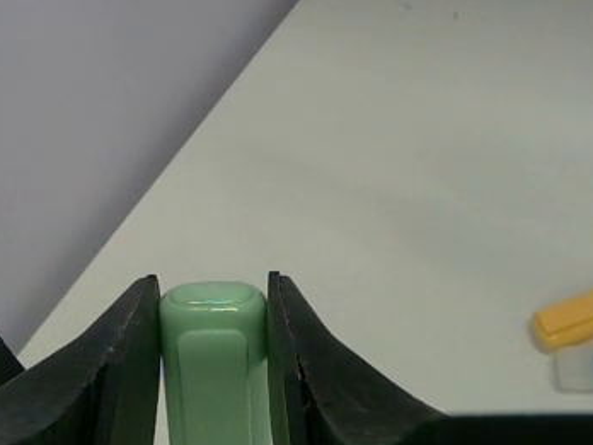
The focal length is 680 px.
Judging by eye, the point at (224, 399) is 14.5 centimeters from the camera.
The camera's distance to the point at (227, 145) is greater than its distance to the point at (505, 242) by 17.5 centimeters.
The estimated depth of the point at (62, 7) from the camera is 54.3 centimeters.
Relative to the camera, the point at (137, 196) sits at a depth of 65.7 centimeters.
